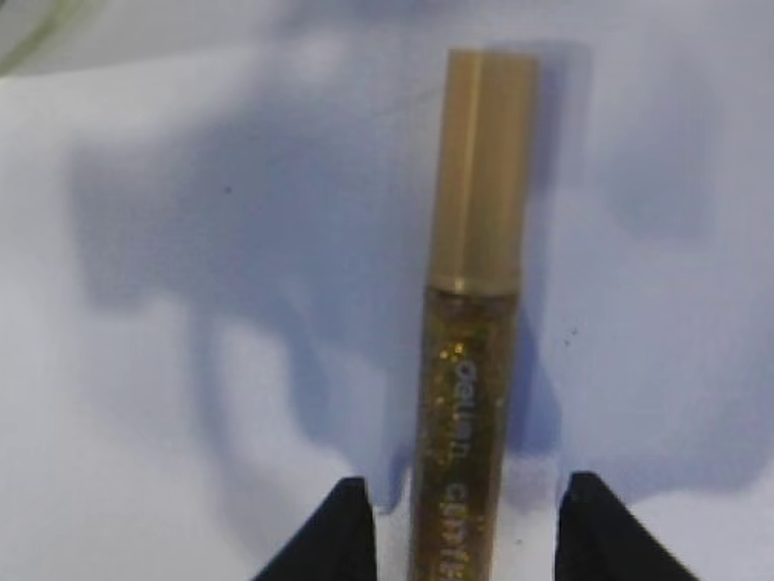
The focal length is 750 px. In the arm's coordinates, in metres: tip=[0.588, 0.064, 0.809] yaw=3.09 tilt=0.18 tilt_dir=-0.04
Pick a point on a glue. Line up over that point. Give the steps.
Glue: at (468, 385)
Spot straight below the gripper: (460, 496)
Gap right in the image ≈ 0.001 m
Gap up in the image ≈ 0.020 m
Image right, in the arm's axes = (cos(yaw), sin(yaw)) = (cos(3.09), sin(3.09)) = (-0.999, 0.052)
Image up, in the arm's axes = (-sin(yaw), cos(yaw)) = (-0.052, -0.999)
Move = gap right × image right + gap up × image up = 0.001 × (-0.999, 0.052) + 0.020 × (-0.052, -0.999) = (-0.002, -0.020) m
Goal = tip + move = (0.588, 0.064) + (-0.002, -0.020) = (0.586, 0.044) m
Length of the move = √((-0.002)² + (-0.020)²) = 0.02010 m
Lined up to begin with (within 0.02 m)? 0.02010 ≥ 0.02, so no
